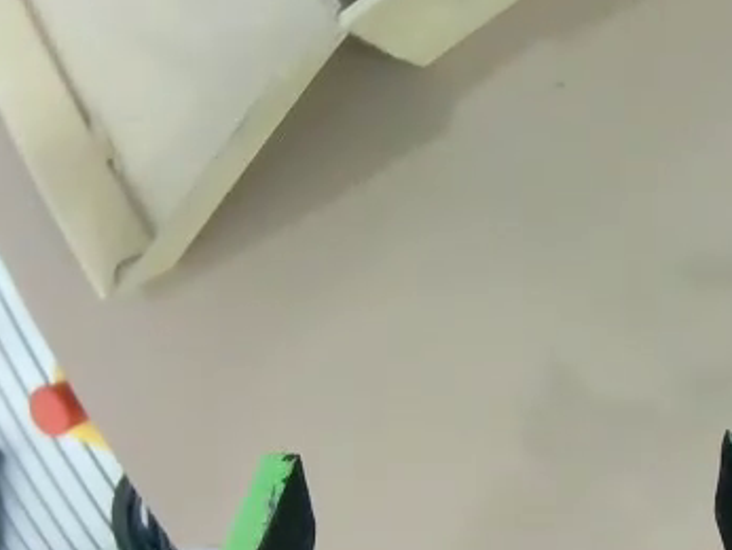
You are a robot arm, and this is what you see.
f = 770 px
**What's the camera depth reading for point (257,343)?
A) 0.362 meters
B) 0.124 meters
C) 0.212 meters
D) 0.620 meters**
A

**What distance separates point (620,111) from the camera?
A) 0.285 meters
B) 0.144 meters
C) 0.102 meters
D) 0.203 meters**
A

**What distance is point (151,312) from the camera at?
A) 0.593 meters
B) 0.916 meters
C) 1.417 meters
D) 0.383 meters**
D

